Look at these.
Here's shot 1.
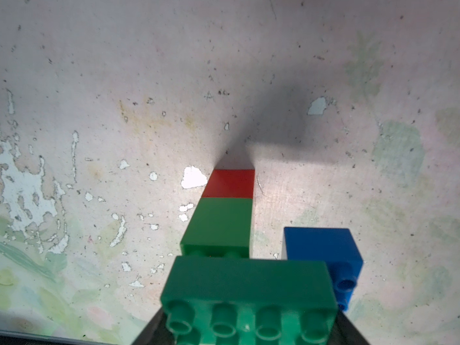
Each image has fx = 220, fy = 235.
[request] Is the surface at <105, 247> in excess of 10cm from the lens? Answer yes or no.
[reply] Yes.
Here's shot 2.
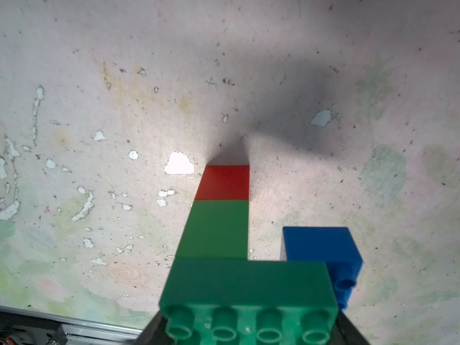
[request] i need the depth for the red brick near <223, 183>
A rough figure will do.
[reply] 14cm.
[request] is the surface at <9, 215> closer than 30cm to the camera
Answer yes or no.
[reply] Yes.
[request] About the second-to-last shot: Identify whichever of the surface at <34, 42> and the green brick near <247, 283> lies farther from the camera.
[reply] The surface at <34, 42>.
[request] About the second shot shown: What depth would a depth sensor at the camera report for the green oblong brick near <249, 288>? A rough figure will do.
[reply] 7cm.
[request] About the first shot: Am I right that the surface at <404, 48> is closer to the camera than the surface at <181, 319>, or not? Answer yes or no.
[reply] No.
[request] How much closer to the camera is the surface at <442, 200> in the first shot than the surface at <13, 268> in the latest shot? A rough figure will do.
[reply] 8cm.
